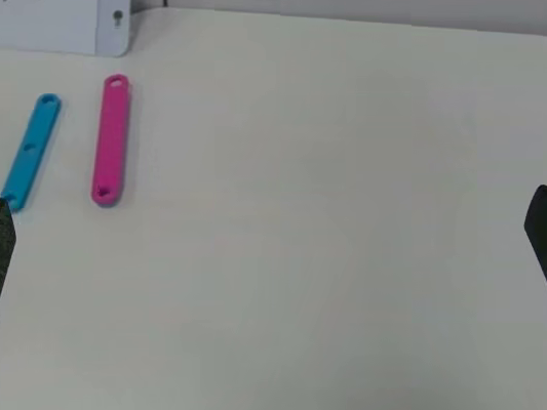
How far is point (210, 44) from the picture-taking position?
58.9 cm

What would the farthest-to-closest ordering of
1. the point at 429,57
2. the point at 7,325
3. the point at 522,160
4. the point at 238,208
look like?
the point at 429,57, the point at 522,160, the point at 238,208, the point at 7,325

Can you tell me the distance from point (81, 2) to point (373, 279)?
1.109 ft

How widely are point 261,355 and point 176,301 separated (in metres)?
0.07

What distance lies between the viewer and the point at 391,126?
54.0 cm

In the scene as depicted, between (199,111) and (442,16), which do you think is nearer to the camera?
(199,111)

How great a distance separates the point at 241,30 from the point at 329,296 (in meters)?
0.27

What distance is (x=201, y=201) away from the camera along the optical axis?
1.603ft

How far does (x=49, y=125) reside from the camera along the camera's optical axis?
0.52 metres

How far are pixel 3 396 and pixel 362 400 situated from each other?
220 millimetres

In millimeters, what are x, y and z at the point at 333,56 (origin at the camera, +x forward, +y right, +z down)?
(584, 49, -126)

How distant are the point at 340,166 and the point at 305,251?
8.2 cm

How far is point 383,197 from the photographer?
19.60 inches

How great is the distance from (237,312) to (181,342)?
42 millimetres

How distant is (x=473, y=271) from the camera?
18.25 inches

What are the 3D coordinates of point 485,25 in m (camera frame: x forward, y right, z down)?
(0.610, 0.185, -0.157)

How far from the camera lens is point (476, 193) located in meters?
0.50

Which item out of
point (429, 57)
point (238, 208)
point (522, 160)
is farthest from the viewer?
point (429, 57)

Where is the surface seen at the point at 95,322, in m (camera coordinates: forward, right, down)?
(0.426, -0.116, 0.077)

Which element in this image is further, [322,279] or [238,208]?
[238,208]

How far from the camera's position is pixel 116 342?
419 mm

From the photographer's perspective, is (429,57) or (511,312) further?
(429,57)

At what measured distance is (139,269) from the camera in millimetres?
453
